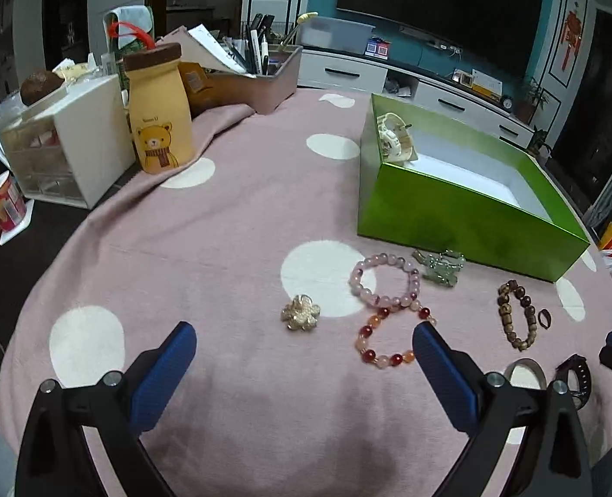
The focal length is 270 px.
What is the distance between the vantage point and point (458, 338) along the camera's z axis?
6.75 inches

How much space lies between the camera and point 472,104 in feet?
4.867

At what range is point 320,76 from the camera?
153.6 cm

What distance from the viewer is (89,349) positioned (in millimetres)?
127

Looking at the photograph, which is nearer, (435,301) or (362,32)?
(435,301)

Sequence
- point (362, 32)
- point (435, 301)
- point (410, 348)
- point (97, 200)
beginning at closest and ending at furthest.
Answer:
point (410, 348)
point (435, 301)
point (97, 200)
point (362, 32)

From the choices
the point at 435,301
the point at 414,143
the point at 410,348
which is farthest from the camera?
the point at 414,143

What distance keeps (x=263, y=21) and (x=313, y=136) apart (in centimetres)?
28.0

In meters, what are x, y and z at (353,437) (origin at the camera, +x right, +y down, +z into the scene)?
(0.027, 0.108, 0.122)

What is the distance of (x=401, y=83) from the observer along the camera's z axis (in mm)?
1572

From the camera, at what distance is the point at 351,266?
205mm

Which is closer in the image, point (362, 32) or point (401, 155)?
point (401, 155)

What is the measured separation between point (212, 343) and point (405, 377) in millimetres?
125

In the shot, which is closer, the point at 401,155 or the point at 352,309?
the point at 352,309

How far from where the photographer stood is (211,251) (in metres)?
0.198

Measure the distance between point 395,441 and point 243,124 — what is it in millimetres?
399

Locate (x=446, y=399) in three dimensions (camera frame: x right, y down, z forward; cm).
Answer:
(4.9, 5.3, 7.3)

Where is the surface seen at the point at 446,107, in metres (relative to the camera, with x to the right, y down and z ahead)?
(1.031, -1.030, 1.554)

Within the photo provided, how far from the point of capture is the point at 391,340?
16.7cm

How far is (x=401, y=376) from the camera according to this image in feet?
0.493

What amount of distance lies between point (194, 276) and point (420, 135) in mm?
339

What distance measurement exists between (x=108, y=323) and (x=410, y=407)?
210mm

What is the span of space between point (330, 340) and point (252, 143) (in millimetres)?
256
